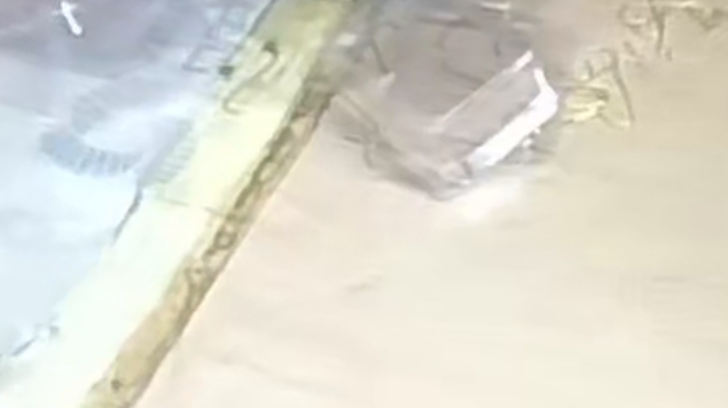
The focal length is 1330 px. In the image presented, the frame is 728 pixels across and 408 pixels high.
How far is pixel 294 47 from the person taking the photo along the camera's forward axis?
547mm

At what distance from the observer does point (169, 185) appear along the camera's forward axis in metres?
0.49

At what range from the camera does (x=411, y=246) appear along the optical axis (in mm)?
465

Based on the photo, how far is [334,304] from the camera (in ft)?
1.47

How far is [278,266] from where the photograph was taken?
1.507ft

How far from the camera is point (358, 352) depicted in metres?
0.44

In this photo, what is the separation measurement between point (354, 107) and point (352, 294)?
0.10 meters

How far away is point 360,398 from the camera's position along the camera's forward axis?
42.7 cm

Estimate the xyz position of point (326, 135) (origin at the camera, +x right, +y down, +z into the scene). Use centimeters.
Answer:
(-1.4, -2.6, 51.1)

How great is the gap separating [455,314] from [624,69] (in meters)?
0.15

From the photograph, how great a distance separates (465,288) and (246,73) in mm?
143

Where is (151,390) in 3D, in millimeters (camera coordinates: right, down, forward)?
(-67, 59, 423)

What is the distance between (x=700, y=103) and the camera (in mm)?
518

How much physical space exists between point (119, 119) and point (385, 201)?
0.11m

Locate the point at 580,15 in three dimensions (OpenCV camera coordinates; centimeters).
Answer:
(9.1, -7.9, 56.0)

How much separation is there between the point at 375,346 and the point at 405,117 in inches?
4.29

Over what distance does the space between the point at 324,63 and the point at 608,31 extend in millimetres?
120

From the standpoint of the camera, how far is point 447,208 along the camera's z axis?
18.74 inches
